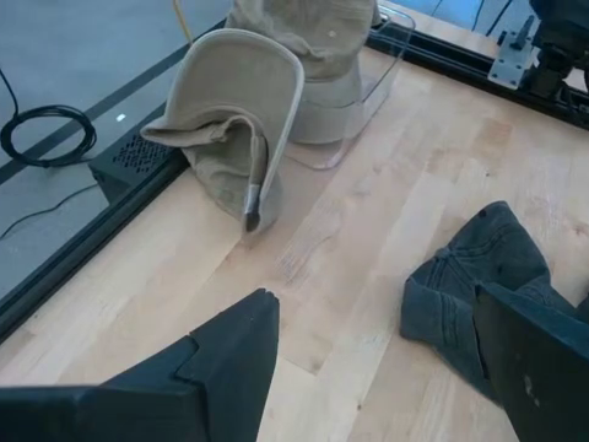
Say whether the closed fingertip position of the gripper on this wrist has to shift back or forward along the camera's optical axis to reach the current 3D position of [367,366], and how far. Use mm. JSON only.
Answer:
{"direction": "forward", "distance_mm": 255}

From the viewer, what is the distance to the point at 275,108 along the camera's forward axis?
0.415 meters

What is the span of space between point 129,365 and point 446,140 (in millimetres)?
475

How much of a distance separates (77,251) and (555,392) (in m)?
0.428

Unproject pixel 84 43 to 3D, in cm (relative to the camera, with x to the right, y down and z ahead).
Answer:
(-106.6, -90.7, 214.7)

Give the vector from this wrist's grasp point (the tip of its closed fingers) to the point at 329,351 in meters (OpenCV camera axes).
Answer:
(0.012, 0.103, 0.263)

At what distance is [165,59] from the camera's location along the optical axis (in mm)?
2101

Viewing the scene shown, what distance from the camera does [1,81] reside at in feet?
6.254

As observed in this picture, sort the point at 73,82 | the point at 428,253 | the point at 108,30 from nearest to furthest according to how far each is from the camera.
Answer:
the point at 428,253, the point at 73,82, the point at 108,30

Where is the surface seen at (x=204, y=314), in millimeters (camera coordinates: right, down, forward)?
(-85, 90, 391)

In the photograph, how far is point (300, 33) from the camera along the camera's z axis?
1.513 ft

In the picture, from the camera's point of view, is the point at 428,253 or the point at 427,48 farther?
the point at 427,48

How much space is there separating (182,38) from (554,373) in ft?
8.077

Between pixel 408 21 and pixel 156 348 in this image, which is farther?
pixel 408 21

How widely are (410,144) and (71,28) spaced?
2328 mm

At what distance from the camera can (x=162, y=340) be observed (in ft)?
1.230

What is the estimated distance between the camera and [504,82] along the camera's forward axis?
609 mm

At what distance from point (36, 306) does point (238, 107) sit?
0.273m

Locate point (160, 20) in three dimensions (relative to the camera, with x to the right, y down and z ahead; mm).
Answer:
(-748, -1131, 2326)

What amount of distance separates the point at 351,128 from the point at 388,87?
5.02 inches

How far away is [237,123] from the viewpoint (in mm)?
456

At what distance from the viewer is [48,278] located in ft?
1.283

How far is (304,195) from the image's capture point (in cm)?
48.1

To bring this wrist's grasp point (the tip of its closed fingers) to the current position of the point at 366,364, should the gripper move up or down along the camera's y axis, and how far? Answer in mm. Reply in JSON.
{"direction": "down", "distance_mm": 113}

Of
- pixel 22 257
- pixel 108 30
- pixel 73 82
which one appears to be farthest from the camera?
pixel 108 30

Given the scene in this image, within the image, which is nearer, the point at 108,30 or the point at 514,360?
the point at 514,360

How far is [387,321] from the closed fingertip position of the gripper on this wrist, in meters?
0.301
